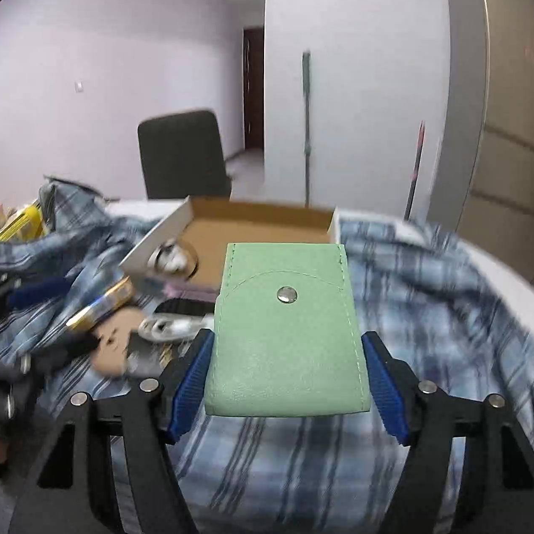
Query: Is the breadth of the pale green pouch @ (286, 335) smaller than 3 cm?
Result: No
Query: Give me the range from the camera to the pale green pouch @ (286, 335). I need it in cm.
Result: Roughly 11.4 cm
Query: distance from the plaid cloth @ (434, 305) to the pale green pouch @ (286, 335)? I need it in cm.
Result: Roughly 23.3 cm
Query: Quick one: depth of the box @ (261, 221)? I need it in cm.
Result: Roughly 39.9 cm
